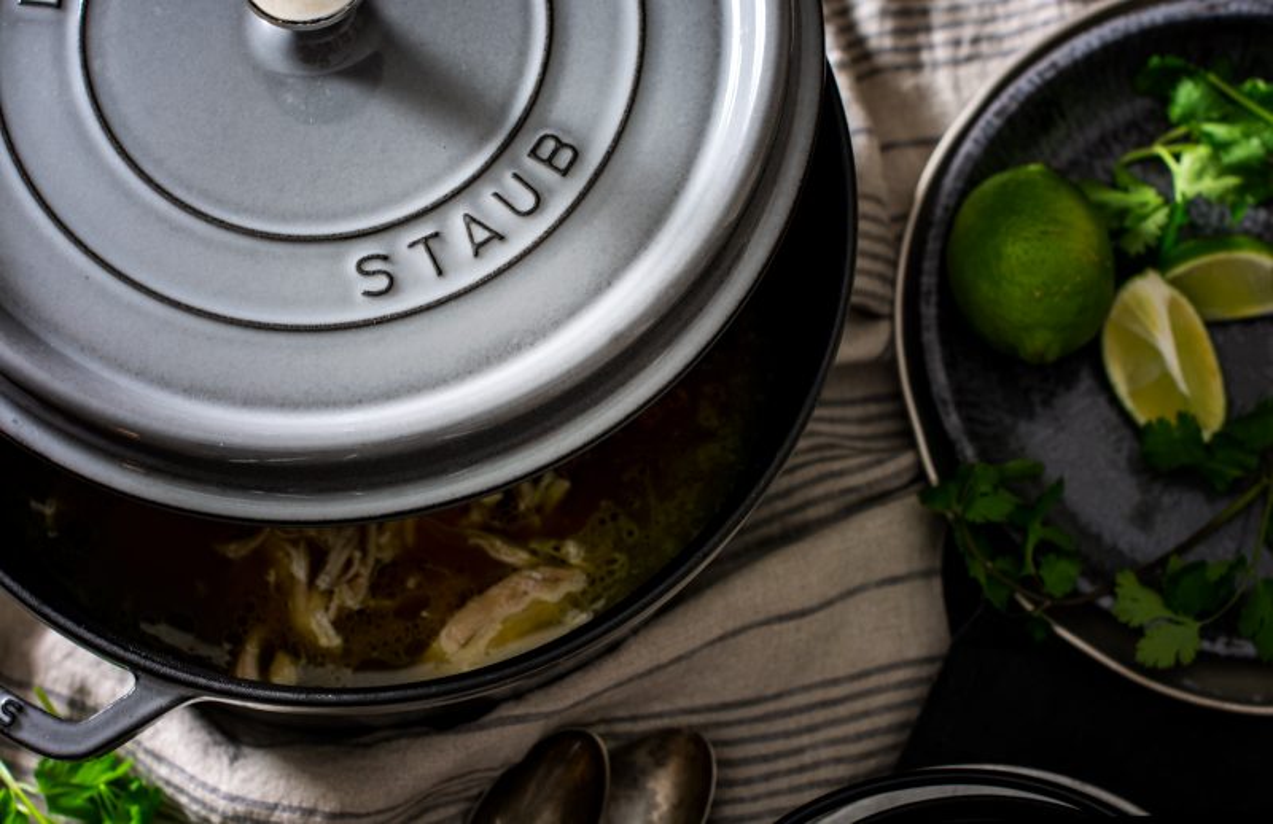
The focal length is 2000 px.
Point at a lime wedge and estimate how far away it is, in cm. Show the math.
Pixel: (1162, 355)
Edges: (1125, 283), (1206, 436)
Span in pixels = √((1206 - 1125)² + (436 - 283)²) = 173 px
True span ≈ 5.4 cm
Distance from the camera = focal length × true span / span in pixels = 2000 × 5.4 / 173 = 62.4 cm
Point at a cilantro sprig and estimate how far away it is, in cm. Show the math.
Pixel: (1017, 514)
Edges: (957, 470), (1063, 598)
Span in pixels = √((1063 - 957)² + (598 - 470)²) = 166 px
True span ≈ 5.0 cm
Distance from the camera = focal length × true span / span in pixels = 2000 × 5.0 / 166 = 60.2 cm
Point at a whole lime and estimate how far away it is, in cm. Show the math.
Pixel: (1031, 264)
Edges: (1008, 171), (1054, 360)
Span in pixels = √((1054 - 1008)² + (360 - 171)²) = 195 px
True span ≈ 5.7 cm
Distance from the camera = focal length × true span / span in pixels = 2000 × 5.7 / 195 = 58.5 cm
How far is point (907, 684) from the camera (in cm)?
61.5
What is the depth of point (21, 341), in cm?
43.3
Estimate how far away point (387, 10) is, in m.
0.448
